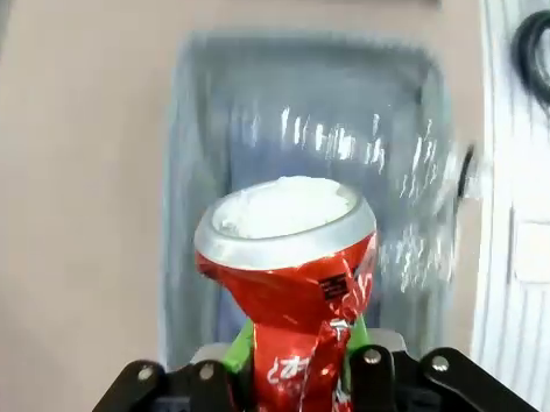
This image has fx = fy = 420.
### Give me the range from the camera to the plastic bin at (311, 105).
15.4 inches

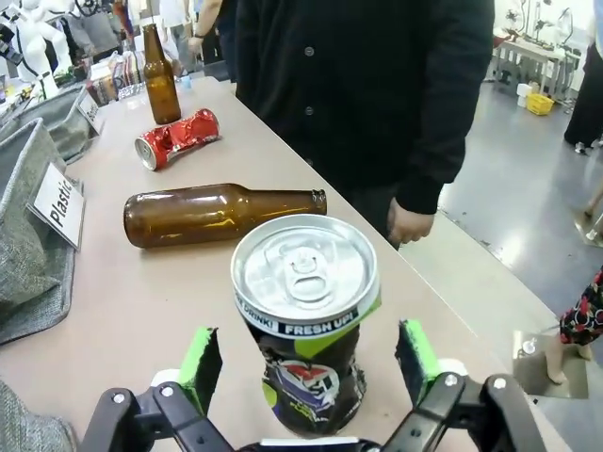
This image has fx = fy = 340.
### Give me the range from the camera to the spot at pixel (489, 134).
92.8 inches

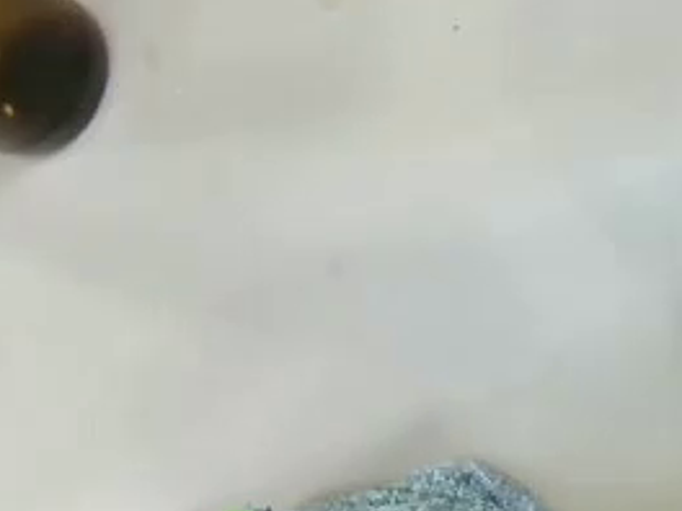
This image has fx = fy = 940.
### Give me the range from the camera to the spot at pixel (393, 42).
10.4 inches

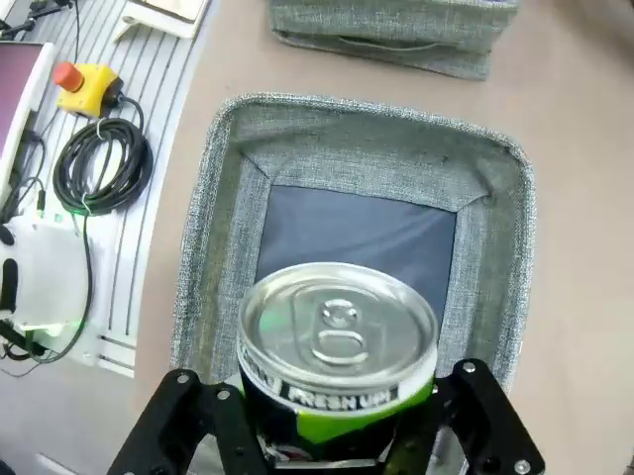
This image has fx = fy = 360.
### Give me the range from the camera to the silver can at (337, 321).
4.2 inches

